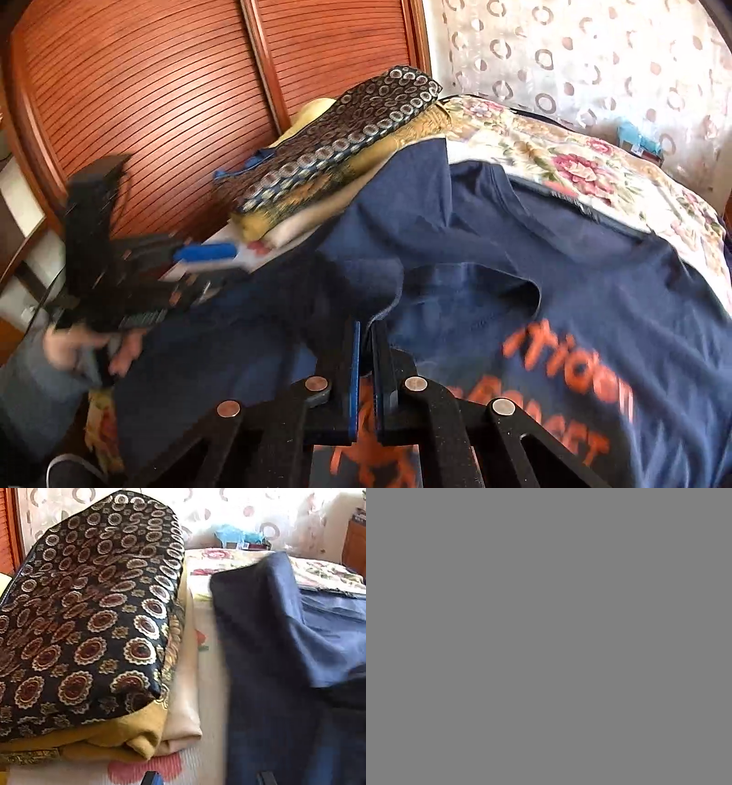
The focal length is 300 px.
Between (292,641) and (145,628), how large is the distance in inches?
4.11

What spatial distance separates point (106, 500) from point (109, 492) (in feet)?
5.52

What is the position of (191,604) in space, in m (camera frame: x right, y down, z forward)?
(0.007, -0.028, 0.261)

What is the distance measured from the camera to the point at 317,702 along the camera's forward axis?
0.17 meters

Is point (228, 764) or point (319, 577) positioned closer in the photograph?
point (228, 764)

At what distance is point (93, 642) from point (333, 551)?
93.19 inches

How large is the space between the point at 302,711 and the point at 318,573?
1.28 metres

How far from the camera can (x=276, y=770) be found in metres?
0.13

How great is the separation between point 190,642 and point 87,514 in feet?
0.67

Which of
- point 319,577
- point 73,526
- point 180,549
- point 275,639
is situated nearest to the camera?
point 275,639

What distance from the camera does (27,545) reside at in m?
1.82

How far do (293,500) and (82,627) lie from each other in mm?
2130

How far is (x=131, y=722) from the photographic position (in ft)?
0.40

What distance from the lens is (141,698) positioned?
117mm

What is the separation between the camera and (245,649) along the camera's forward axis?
21.7 centimetres

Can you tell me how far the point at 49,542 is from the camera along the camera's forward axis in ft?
0.97

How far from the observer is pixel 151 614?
15.4 centimetres

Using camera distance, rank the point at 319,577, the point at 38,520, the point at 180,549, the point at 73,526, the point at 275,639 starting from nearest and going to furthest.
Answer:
the point at 275,639 < the point at 180,549 < the point at 73,526 < the point at 319,577 < the point at 38,520

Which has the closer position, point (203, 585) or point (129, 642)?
point (129, 642)

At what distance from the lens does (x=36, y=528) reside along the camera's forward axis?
69.80 inches

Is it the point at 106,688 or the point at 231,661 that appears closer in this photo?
the point at 106,688

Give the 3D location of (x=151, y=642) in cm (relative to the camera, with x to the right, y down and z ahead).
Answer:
(-1.4, 0.3, 13.4)

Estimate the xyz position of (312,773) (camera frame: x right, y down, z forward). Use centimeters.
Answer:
(6.5, 6.6, 12.8)
